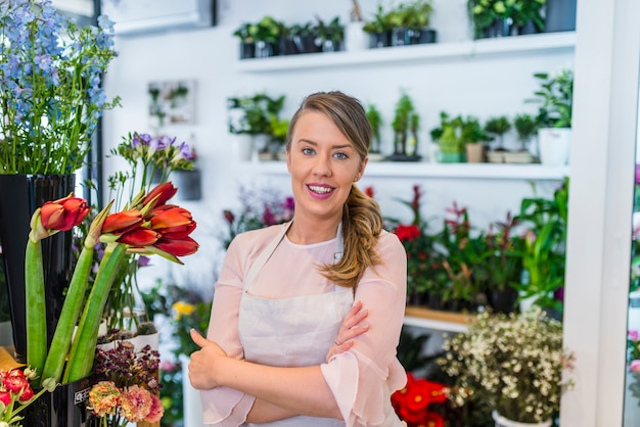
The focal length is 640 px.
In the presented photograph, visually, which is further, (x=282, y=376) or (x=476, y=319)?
(x=476, y=319)

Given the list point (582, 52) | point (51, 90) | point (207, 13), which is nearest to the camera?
point (51, 90)

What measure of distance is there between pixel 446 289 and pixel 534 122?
847 mm

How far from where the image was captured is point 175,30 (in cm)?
403

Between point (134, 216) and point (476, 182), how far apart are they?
7.78 feet

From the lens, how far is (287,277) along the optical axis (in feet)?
5.04

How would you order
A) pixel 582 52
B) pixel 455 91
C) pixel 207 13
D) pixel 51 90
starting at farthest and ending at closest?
1. pixel 207 13
2. pixel 455 91
3. pixel 582 52
4. pixel 51 90

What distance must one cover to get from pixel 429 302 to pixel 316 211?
1610 millimetres

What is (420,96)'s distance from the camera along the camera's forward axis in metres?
3.27

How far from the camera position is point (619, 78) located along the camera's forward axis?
2.14m

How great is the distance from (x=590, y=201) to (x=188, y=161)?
4.59 feet

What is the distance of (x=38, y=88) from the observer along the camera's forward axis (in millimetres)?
1229

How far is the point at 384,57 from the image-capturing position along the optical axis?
122 inches

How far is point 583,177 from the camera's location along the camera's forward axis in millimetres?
2180

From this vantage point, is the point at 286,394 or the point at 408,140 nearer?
the point at 286,394

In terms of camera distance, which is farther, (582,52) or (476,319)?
(476,319)

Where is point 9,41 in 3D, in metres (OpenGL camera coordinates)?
(-0.59, 0.33, -1.21)

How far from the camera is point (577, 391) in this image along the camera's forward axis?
2.27 meters

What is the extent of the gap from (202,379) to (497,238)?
6.02 feet

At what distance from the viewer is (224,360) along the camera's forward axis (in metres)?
1.40

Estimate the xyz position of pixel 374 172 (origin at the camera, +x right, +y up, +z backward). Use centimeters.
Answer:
(27, 20, -316)

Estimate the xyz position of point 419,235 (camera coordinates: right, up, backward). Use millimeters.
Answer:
(476, -105, -3059)

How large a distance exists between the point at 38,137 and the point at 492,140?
219cm
